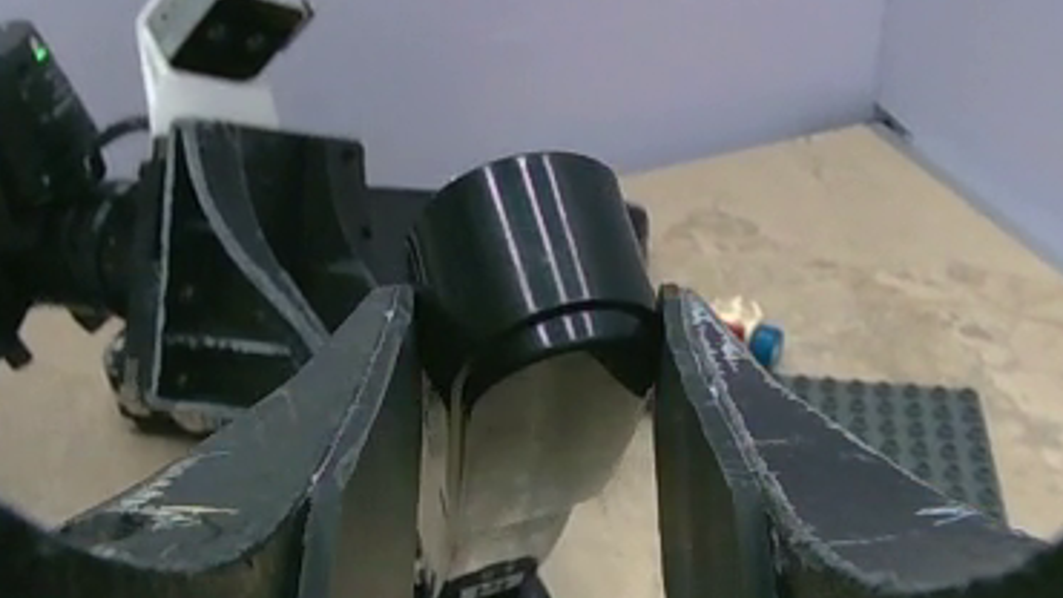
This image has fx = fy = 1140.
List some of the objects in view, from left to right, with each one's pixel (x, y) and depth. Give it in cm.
1. small blue object: [765, 343], 68.9 cm
2. dark gray studded plate: [938, 435], 63.7 cm

